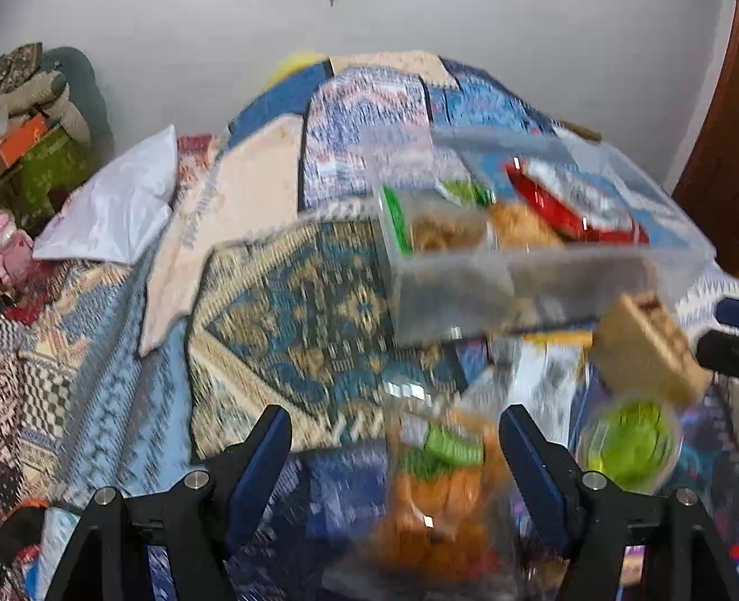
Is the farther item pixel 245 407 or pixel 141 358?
pixel 141 358

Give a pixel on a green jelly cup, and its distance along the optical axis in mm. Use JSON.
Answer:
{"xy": [631, 443], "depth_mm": 118}

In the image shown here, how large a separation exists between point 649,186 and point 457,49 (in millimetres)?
1230

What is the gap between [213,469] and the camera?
7.4 cm

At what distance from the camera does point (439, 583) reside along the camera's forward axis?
4.19 inches

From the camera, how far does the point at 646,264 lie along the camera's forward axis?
167mm

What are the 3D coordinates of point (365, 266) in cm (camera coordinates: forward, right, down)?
(24.7, -0.3, -2.4)

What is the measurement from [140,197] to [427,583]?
798mm

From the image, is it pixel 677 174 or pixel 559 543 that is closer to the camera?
pixel 559 543

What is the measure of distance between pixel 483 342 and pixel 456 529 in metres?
0.119

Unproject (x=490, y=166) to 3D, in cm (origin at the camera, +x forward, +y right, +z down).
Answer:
(34.0, 12.7, -14.7)

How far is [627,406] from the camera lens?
134 millimetres

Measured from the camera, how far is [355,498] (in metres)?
0.141

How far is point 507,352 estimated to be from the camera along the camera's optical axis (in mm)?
175

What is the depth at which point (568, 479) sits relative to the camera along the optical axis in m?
0.065

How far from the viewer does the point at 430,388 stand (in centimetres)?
18.2

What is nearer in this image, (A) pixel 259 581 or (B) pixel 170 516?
(B) pixel 170 516

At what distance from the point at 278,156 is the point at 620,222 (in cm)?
34.9
